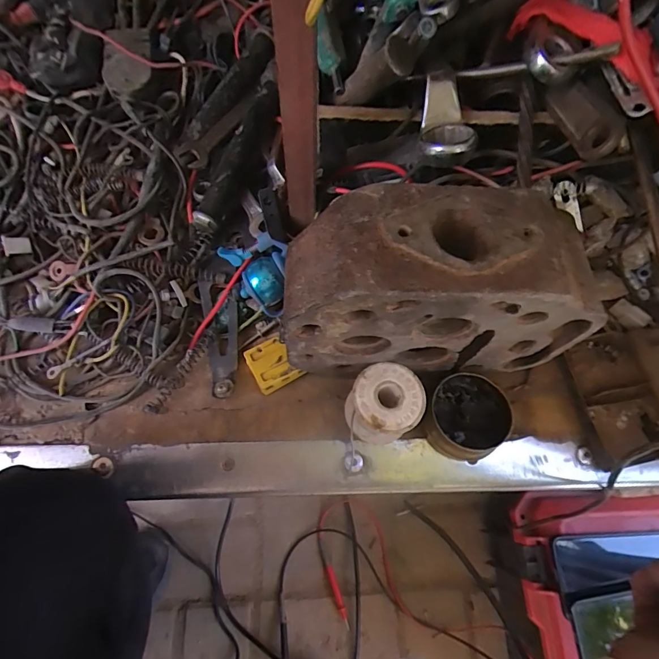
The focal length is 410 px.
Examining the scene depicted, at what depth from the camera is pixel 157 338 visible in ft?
1.14

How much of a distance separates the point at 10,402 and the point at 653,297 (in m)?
0.58

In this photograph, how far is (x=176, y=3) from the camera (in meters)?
0.46

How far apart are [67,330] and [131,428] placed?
0.338 ft

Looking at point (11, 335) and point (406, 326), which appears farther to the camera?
point (11, 335)

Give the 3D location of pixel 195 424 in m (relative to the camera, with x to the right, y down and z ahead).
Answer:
(-0.112, 0.079, 0.343)

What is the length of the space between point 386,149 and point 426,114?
40 millimetres

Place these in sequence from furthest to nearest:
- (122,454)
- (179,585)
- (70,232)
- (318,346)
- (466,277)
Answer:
(179,585)
(70,232)
(122,454)
(318,346)
(466,277)

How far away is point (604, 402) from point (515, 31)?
0.32 m

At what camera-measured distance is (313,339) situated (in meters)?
0.28

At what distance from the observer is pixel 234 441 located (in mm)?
336

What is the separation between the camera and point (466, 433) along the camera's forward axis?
332 millimetres

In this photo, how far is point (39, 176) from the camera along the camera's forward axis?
0.40 metres

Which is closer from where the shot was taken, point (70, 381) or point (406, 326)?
point (406, 326)

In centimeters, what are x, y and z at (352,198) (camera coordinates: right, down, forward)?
(1.4, -7.7, 24.2)

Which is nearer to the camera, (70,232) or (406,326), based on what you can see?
(406,326)

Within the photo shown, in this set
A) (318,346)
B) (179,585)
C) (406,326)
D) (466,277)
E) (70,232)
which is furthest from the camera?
(179,585)

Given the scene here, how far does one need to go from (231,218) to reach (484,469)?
325mm

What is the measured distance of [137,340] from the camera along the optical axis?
0.35 meters

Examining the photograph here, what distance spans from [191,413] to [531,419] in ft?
0.97

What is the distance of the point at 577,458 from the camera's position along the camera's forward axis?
34.9 cm

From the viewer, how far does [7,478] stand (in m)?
0.26

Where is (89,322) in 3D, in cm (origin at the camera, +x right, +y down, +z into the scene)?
(-20.8, -0.6, 35.6)
